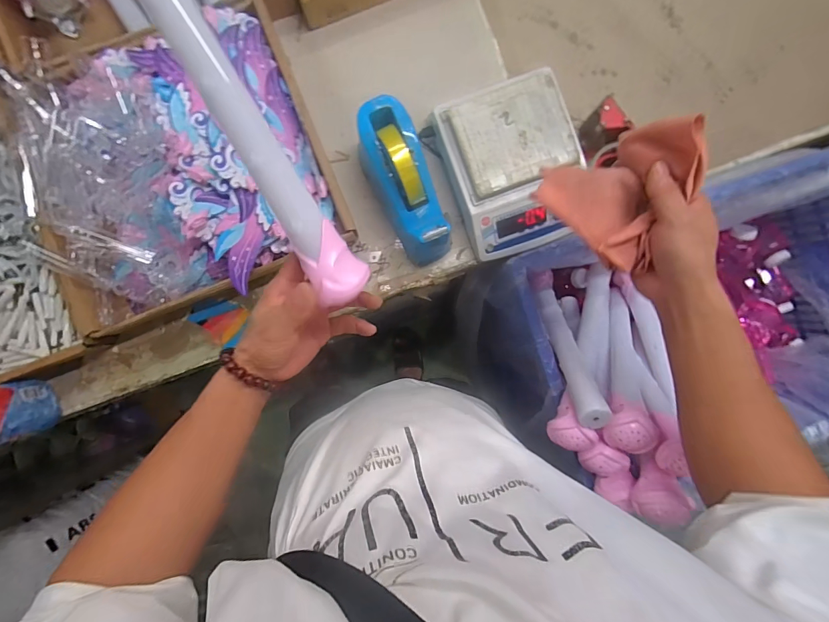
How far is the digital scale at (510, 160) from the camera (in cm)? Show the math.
Opposite edges: (490, 86), (544, 244)
Physical size ≈ 22.9 cm
Apparent size = √((544 - 490)² + (244 - 86)²) = 167 px
Focal length ≈ 380 px
Distance = focal length · physical size / apparent size = 380 · 22.9 / 167 = 52.1 cm
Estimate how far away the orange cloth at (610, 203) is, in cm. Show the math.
Opposite edges: (703, 115), (587, 245)
Physical size ≈ 14.9 cm
Apparent size = √((703 - 587)² + (245 - 115)²) = 174 px
Distance = focal length · physical size / apparent size = 380 · 14.9 / 174 = 32.5 cm
